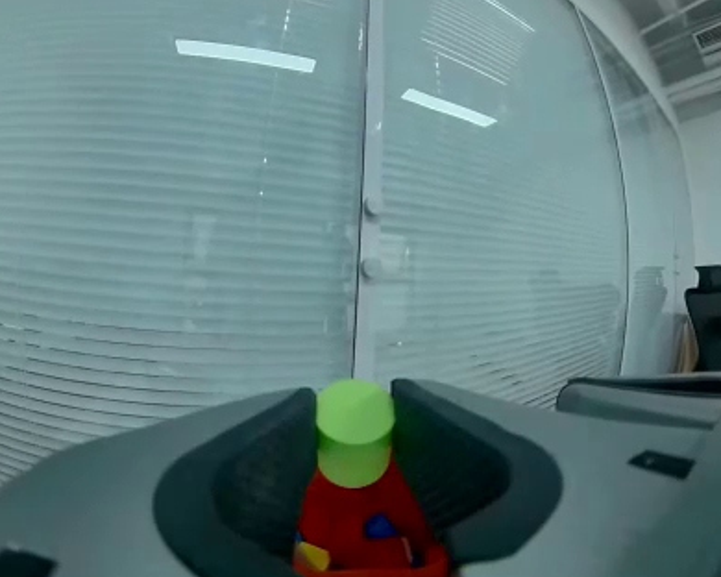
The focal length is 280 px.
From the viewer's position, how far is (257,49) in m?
0.33

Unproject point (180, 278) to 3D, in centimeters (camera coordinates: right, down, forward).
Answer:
(-23.6, -0.8, 32.8)

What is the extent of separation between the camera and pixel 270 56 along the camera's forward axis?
0.34 metres

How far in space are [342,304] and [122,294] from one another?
12.10 inches

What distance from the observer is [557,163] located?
60.7 cm

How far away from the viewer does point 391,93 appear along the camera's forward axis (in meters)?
0.41

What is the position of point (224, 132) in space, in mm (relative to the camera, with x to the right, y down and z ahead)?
(-192, -216, 327)

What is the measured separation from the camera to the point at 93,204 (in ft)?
0.89

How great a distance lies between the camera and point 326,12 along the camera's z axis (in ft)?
1.17

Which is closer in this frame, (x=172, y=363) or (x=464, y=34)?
(x=172, y=363)

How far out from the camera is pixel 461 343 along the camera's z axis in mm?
510

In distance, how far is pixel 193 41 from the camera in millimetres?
286

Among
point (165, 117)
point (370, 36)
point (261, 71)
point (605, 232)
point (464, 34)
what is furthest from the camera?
point (605, 232)

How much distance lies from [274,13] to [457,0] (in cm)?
48.6

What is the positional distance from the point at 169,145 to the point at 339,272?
305mm

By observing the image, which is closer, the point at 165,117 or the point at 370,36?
the point at 165,117

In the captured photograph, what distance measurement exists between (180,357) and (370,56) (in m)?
0.57

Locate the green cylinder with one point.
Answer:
(355, 435)
